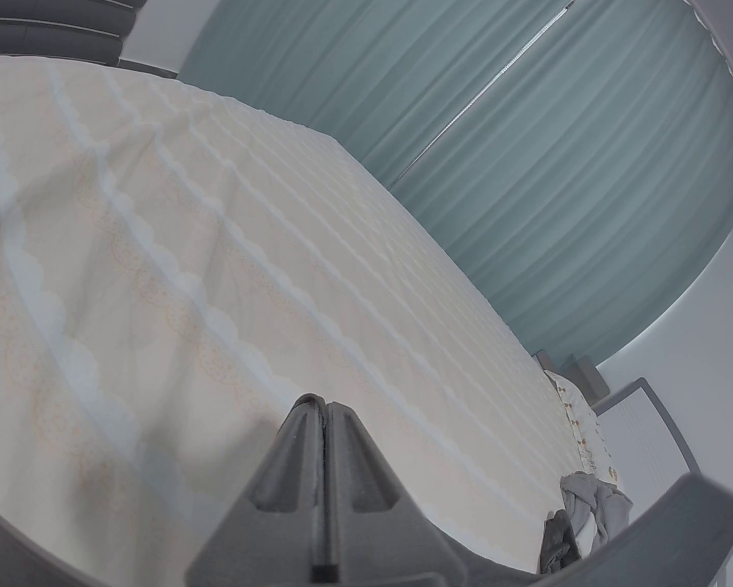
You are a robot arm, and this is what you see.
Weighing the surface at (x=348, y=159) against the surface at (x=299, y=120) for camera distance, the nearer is the surface at (x=348, y=159).
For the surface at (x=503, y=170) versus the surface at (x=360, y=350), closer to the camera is the surface at (x=360, y=350).
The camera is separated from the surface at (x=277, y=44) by 41.9 in.
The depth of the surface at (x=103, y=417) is 2.7 in.
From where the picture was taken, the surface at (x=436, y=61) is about 39.3 in away.
